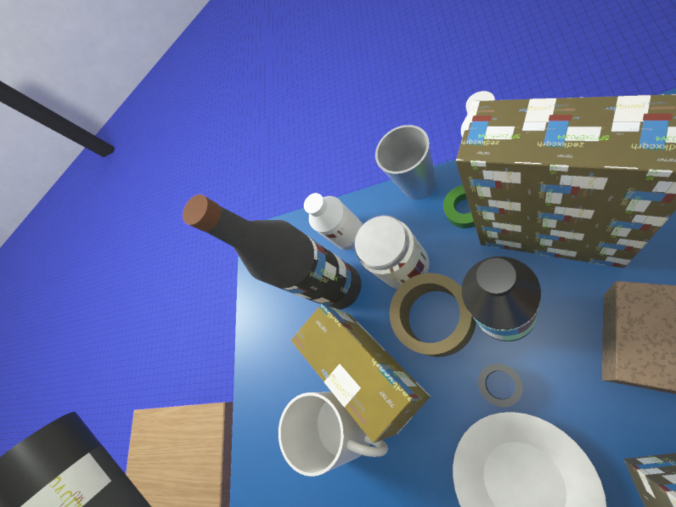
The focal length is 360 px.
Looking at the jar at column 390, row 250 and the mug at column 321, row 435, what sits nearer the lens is the jar.
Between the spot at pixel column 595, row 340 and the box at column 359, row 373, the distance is 272 millimeters.
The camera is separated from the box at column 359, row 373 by 421 millimeters.
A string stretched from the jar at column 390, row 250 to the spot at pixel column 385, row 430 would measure 201 millimeters.
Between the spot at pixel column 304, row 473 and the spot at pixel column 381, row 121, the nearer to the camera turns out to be the spot at pixel column 304, row 473.
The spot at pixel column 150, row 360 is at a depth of 2010 millimeters.
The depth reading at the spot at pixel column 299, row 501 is 497 millimeters.
